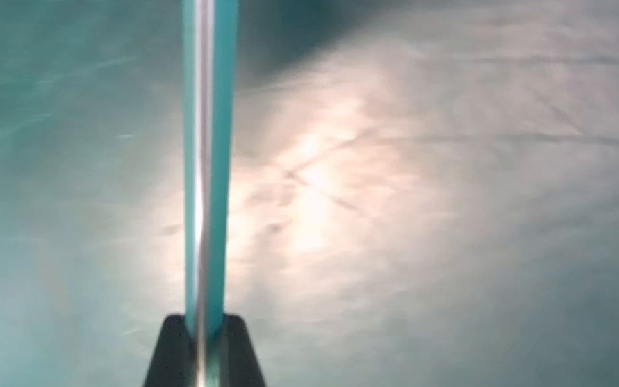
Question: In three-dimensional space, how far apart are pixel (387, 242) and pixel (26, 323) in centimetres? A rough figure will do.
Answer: 15 centimeters

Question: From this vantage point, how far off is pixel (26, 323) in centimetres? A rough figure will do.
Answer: 19 centimeters

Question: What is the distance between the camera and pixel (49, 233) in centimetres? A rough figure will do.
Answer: 16 centimeters

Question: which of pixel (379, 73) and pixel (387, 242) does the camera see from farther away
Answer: pixel (387, 242)

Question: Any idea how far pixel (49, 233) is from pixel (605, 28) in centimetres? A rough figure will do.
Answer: 17 centimeters

